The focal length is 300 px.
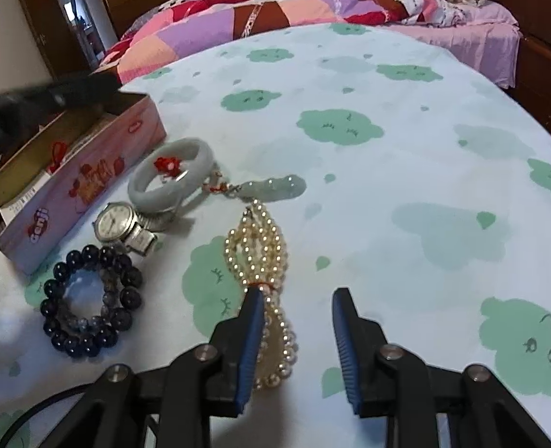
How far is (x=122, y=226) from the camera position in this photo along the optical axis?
18.8 centimetres

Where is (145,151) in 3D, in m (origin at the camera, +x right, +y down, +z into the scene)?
(-0.127, -0.070, 0.262)

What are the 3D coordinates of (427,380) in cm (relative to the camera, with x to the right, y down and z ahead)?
(3.9, 4.1, 6.1)

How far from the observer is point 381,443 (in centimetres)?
8.4

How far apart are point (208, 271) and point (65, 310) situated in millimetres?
110

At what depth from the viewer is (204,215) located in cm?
19.0

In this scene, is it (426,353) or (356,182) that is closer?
(426,353)

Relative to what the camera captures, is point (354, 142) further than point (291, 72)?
No

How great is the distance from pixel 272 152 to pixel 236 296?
11.5cm

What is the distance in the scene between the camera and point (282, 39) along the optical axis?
1.239 feet

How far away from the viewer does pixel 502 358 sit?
0.281ft

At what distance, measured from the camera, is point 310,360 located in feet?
0.38

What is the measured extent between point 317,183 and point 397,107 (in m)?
0.11

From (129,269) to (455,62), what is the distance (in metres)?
0.38

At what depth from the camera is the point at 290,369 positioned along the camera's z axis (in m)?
0.12

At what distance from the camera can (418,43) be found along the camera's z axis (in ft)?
0.99

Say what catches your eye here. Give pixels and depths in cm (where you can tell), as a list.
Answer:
- jade bangle (172,177)
- table (399,109): 21.9 cm
- pearl necklace (258,244)

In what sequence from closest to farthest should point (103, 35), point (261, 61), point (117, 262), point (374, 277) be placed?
point (374, 277)
point (117, 262)
point (261, 61)
point (103, 35)
